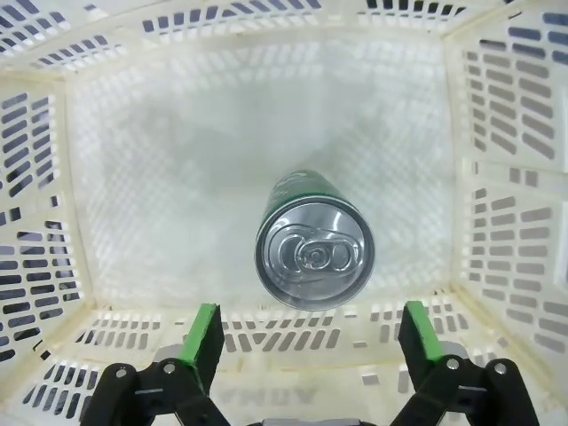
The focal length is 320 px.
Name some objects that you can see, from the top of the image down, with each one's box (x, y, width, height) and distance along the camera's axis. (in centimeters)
white plastic basket: [0, 0, 568, 426], 25.4 cm
green soda can: [255, 170, 120, 141], 13.4 cm

